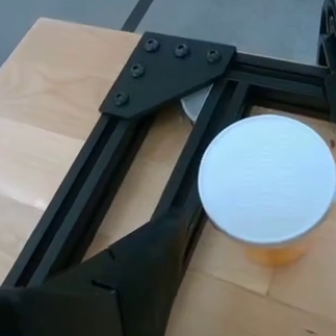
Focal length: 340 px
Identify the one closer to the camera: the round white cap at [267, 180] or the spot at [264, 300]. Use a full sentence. In the depth comparison of the round white cap at [267, 180] and the spot at [264, 300], the closer one is the round white cap at [267, 180].
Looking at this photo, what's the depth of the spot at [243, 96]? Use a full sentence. In camera coordinates, the spot at [243, 96] has a depth of 17.8 cm.
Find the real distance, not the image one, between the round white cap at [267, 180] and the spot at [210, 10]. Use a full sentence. From the round white cap at [267, 180] to the spot at [210, 10] it is 155.1 cm.
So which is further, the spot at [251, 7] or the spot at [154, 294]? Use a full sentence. Of the spot at [251, 7] and the spot at [154, 294], the one sitting further away is the spot at [251, 7].
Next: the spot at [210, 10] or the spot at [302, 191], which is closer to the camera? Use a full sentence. Between the spot at [210, 10] and the spot at [302, 191], the lens is nearest to the spot at [302, 191].
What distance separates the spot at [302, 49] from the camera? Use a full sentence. The distance between the camera and the spot at [302, 49] comes out to 124.2 cm.
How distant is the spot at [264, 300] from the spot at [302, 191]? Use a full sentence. The spot at [264, 300] lies at a distance from the spot at [302, 191] of about 7.4 cm.
